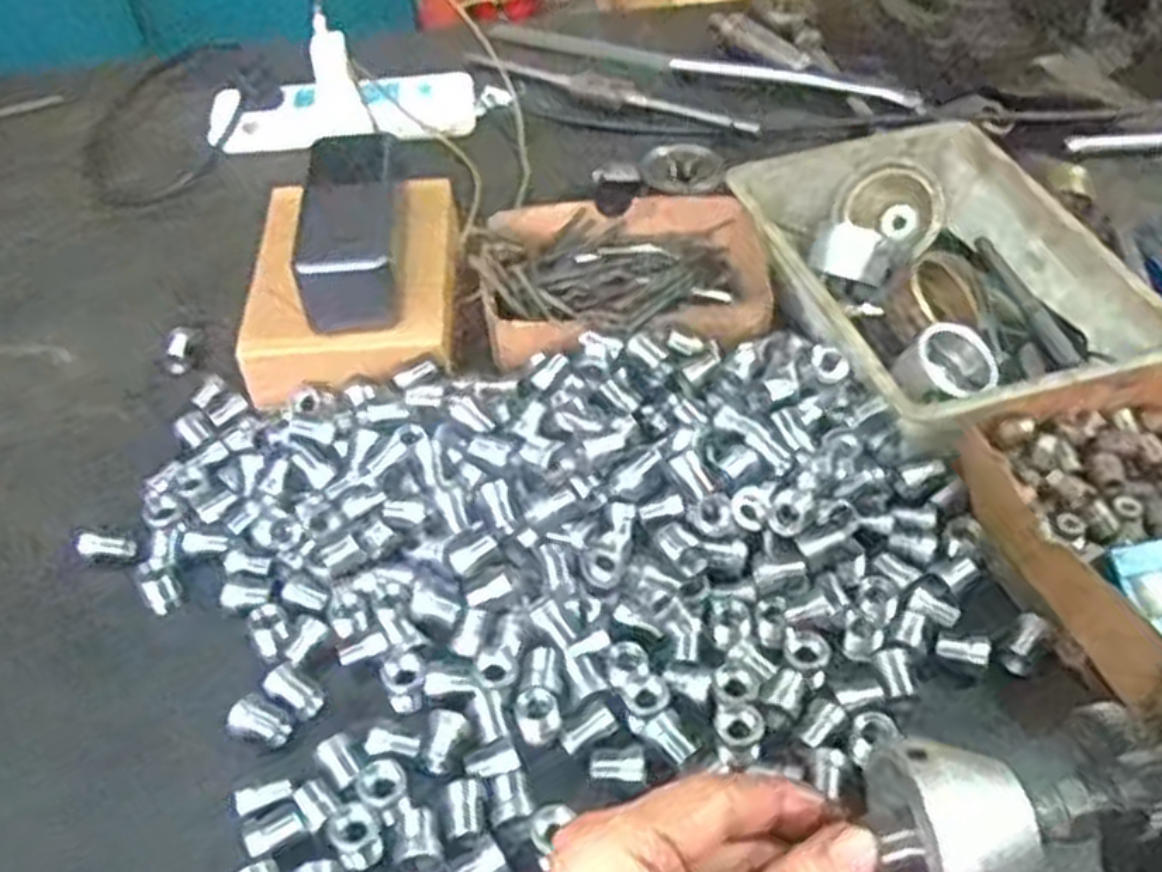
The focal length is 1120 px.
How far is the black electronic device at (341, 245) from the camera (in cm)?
65.7
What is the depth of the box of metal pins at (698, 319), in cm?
70.0
